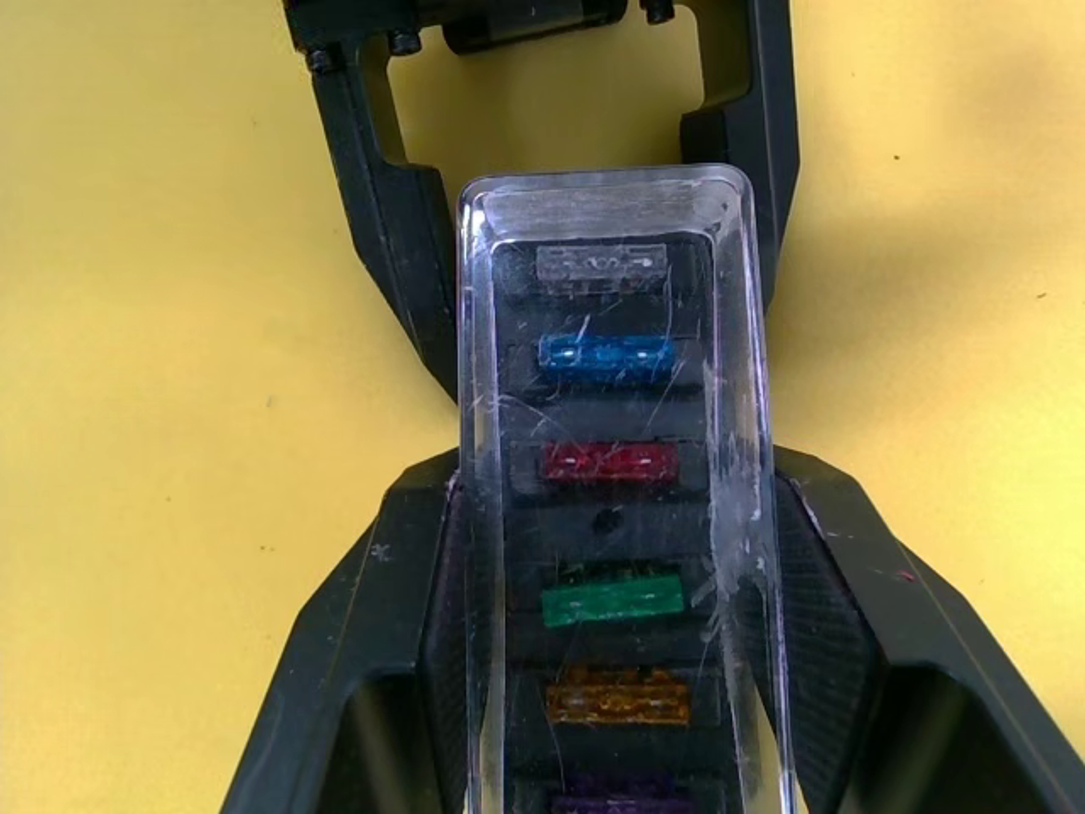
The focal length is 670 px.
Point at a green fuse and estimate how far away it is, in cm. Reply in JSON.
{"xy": [612, 597], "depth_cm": 8.2}
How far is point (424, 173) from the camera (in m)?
0.110
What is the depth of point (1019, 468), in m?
0.118
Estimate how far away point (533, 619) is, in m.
0.083
